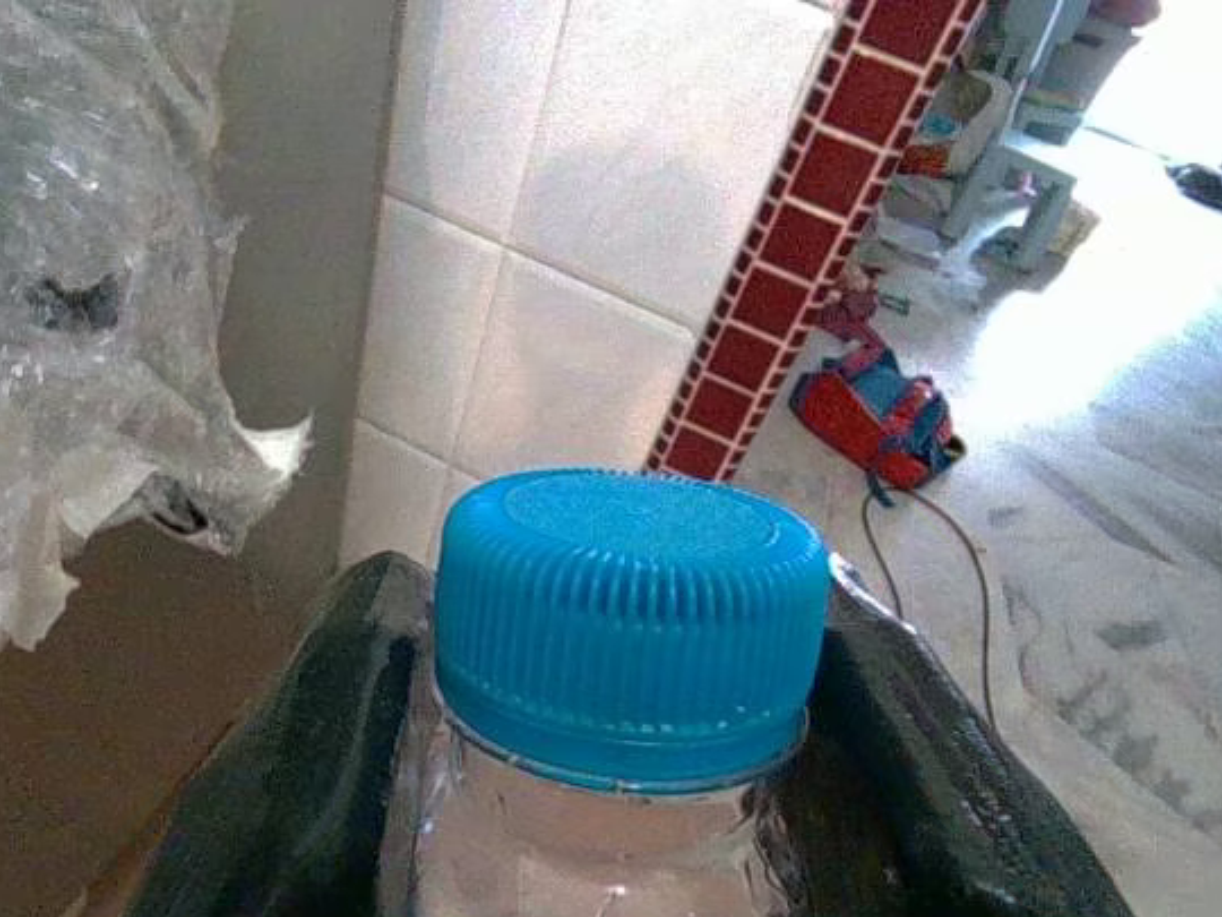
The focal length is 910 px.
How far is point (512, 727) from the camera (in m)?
0.067
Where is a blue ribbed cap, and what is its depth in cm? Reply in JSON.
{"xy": [630, 621], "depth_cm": 6.1}
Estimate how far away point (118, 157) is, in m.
0.312
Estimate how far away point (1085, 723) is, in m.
1.157
